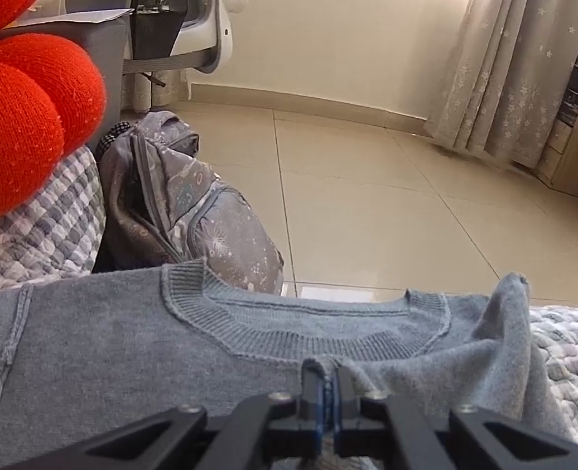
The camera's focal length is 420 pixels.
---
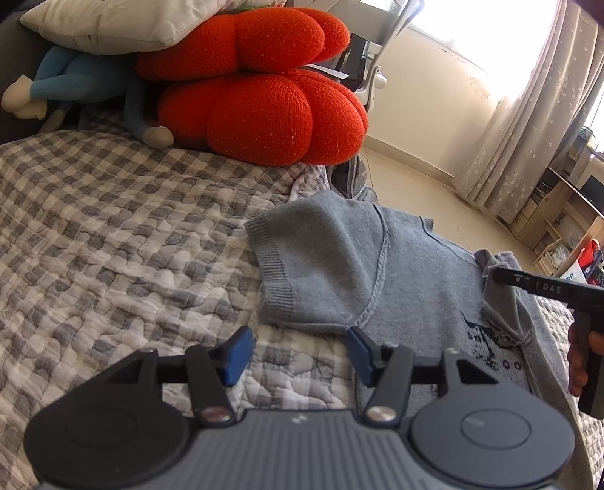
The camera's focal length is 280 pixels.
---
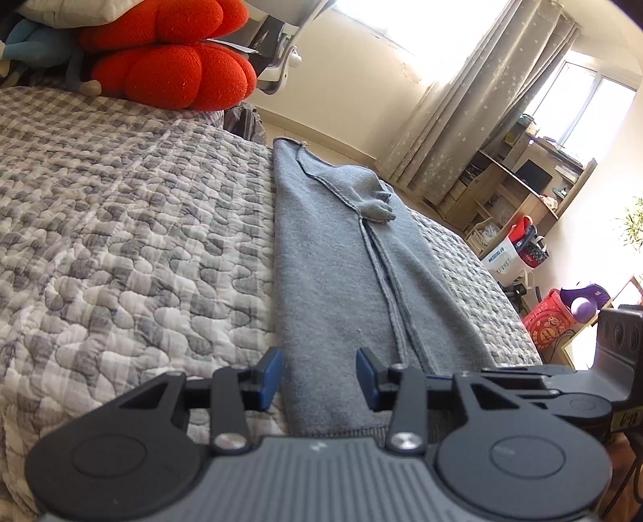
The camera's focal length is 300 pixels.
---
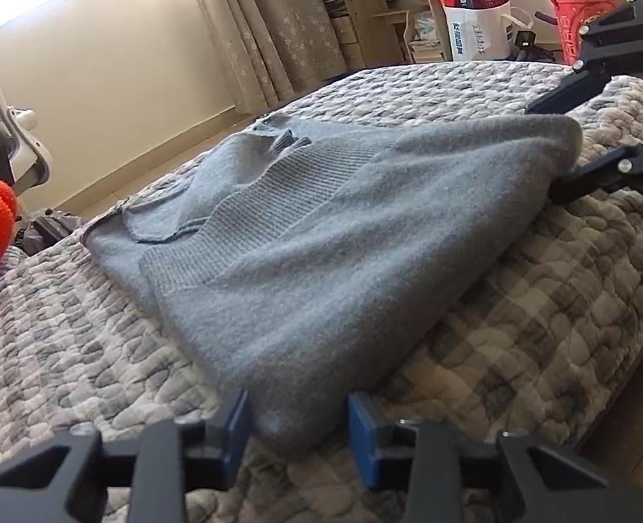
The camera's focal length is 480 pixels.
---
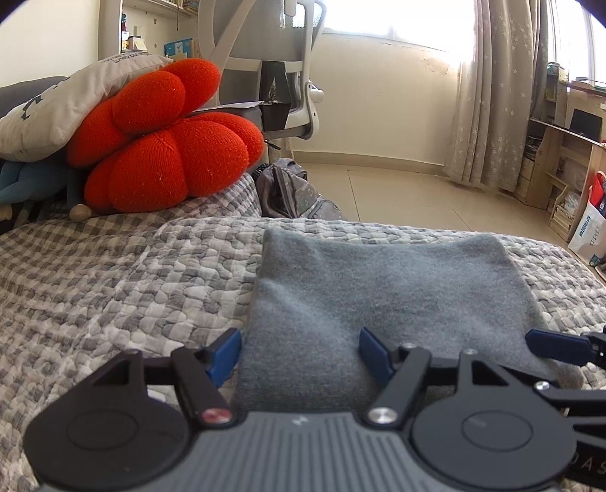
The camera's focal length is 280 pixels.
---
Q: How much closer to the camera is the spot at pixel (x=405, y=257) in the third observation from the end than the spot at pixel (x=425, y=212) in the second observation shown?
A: 1.15 m
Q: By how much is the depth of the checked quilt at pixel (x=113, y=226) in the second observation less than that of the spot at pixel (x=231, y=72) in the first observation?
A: 1.71 m
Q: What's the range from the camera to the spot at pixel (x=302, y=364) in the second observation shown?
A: 0.17 m
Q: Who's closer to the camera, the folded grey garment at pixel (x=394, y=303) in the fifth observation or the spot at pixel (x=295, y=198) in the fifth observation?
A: the folded grey garment at pixel (x=394, y=303) in the fifth observation
